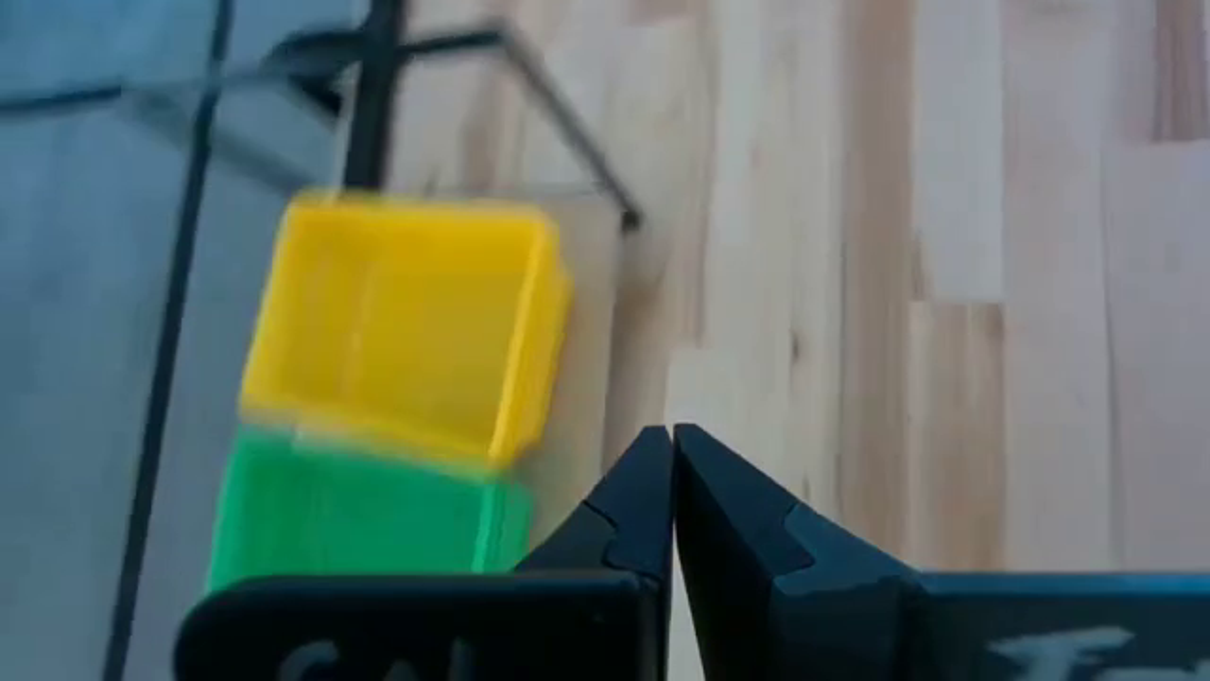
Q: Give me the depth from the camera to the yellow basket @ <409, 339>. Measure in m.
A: 0.350 meters.
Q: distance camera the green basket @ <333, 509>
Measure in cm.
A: It's about 33.9 centimeters away.
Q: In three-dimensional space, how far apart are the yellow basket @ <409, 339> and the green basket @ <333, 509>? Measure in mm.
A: It's about 103 millimeters.
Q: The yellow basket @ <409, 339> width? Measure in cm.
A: Looks like 15.5 centimeters.
